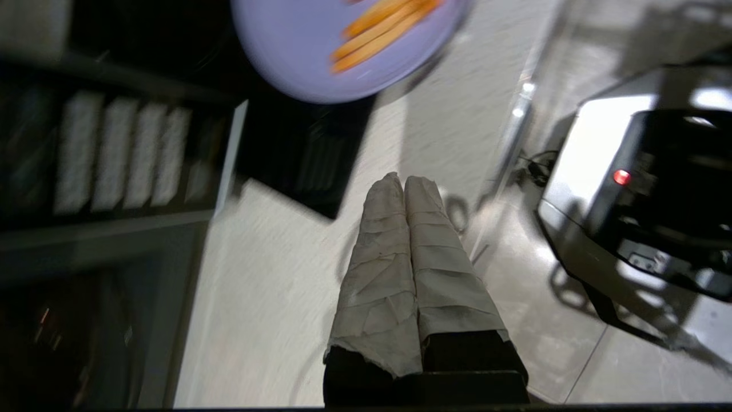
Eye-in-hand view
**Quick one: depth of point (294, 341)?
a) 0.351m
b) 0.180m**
a)

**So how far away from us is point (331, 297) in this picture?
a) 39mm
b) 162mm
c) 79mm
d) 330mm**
d)

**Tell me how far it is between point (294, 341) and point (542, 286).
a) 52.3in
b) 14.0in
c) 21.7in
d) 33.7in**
d)

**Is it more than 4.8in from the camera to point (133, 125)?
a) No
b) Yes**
b)

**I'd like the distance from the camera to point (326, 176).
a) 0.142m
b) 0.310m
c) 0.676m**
b)

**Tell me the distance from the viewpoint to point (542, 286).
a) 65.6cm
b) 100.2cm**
b)

